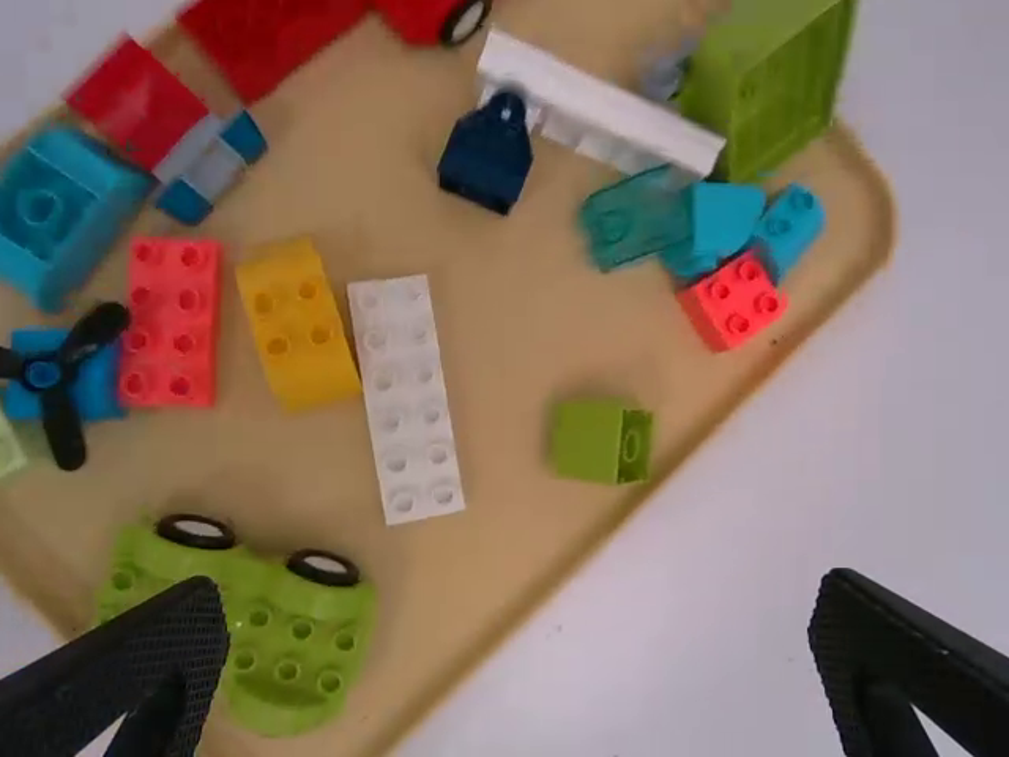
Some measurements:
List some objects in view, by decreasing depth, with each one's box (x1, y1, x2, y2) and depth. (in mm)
1. wooden tray: [0, 0, 895, 757], 275 mm
2. red lego brick: [676, 249, 787, 352], 264 mm
3. blue lego brick: [754, 185, 826, 284], 262 mm
4. white lego brick: [347, 274, 465, 525], 255 mm
5. blue lego brick: [689, 181, 766, 259], 255 mm
6. blue lego brick: [579, 166, 691, 273], 254 mm
7. small green lego brick: [550, 399, 653, 484], 247 mm
8. blue lego brick: [221, 110, 268, 166], 244 mm
9. blue lego brick: [438, 91, 533, 214], 241 mm
10. red lego brick: [118, 238, 221, 407], 240 mm
11. blue lego brick: [156, 178, 213, 226], 239 mm
12. white lego brick: [478, 28, 725, 178], 239 mm
13. green toy car base: [676, 0, 858, 183], 239 mm
14. white lego brick: [153, 114, 224, 185], 237 mm
15. yellow lego brick: [236, 237, 361, 410], 237 mm
16. green toy car base: [98, 516, 375, 736], 228 mm
17. blue lego brick: [3, 328, 126, 421], 226 mm
18. blue lego brick: [0, 126, 155, 312], 225 mm
19. red lego brick: [65, 38, 208, 170], 220 mm

